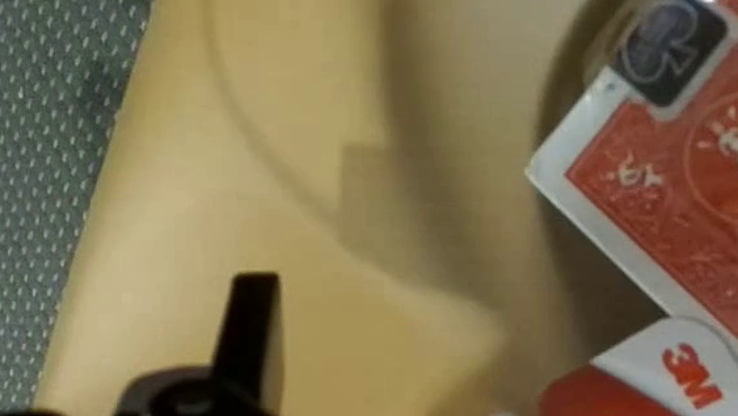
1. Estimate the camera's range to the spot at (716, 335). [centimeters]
About 18.5 cm.
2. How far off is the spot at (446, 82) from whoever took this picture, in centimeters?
About 26.4 cm.
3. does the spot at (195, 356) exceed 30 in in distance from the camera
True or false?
False.
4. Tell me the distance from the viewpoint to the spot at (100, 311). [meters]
About 0.389 m.
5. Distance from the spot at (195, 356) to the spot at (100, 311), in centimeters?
About 6.8 cm.
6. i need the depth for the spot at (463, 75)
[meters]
About 0.259 m.
